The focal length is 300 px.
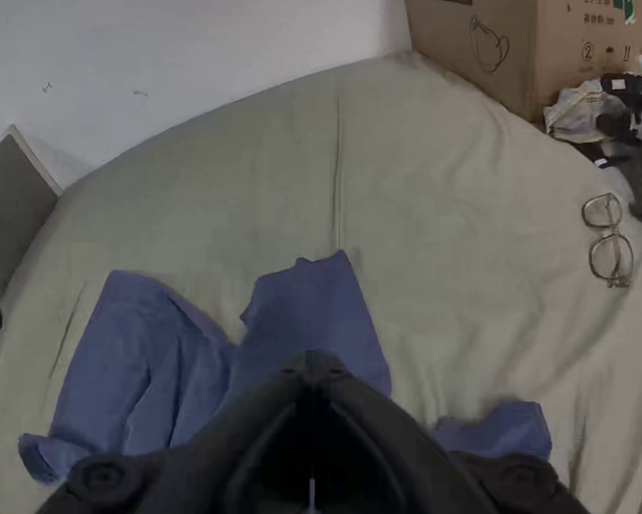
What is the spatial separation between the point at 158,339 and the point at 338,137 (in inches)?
18.16

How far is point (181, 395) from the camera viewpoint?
29.7 centimetres

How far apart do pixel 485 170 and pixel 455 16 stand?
1.501 ft

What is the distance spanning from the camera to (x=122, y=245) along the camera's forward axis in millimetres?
517

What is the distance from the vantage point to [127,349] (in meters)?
0.347

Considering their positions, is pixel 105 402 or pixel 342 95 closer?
pixel 105 402

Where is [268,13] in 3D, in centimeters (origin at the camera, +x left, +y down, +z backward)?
(15.3, -72.4, -69.4)

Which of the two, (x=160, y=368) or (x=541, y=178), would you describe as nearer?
(x=160, y=368)

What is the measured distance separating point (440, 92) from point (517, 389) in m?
0.606

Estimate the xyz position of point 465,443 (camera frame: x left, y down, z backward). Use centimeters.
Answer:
(-11.4, 15.1, -19.6)

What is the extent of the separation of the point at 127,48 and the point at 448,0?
0.944 meters

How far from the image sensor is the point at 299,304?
1.081 feet

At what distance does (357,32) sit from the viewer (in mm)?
779

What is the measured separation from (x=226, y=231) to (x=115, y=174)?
2.145ft

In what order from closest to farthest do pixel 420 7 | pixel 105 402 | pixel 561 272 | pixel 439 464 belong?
pixel 439 464 → pixel 561 272 → pixel 105 402 → pixel 420 7

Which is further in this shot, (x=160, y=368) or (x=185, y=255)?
(x=185, y=255)

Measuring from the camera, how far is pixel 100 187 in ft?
2.564

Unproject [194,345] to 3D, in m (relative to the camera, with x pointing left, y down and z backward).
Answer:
(0.149, 0.107, -0.331)

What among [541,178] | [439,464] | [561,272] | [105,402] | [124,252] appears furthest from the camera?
[124,252]

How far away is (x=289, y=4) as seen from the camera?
68.2 cm

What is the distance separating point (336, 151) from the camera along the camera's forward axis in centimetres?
51.6

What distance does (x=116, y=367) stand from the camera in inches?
13.06

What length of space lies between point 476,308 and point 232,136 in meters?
0.652
